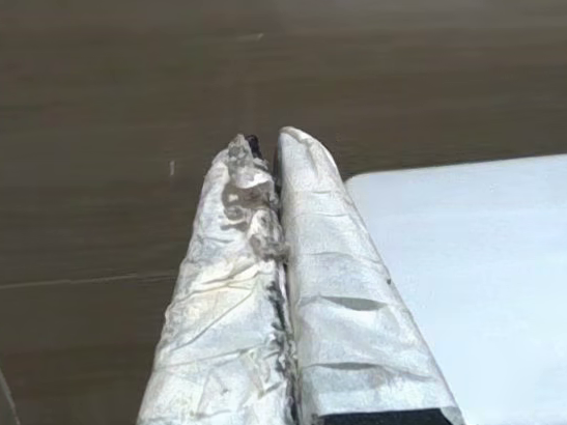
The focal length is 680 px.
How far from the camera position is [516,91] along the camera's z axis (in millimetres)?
508

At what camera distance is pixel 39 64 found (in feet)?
1.454

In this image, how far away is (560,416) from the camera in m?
0.277

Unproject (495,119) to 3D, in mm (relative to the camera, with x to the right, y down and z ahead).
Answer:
(158, -70, 521)

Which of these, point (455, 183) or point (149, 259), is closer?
point (455, 183)

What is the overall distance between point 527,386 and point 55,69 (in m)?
0.346

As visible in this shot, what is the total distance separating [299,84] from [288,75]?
0.011 metres

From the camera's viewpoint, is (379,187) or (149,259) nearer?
(379,187)

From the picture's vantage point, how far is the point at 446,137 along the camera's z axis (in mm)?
524

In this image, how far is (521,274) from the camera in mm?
337

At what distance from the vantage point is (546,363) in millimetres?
296

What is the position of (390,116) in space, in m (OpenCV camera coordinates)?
(0.078, -0.072, 0.508)

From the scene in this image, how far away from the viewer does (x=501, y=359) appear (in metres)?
0.297

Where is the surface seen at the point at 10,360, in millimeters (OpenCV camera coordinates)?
(-264, 144, 628)

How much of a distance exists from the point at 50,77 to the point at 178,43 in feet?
0.306

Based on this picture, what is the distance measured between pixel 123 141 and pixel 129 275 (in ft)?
0.450

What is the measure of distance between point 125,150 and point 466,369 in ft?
0.991

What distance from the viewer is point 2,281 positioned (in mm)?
564

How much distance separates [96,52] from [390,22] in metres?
0.202

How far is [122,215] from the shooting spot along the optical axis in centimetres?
53.2
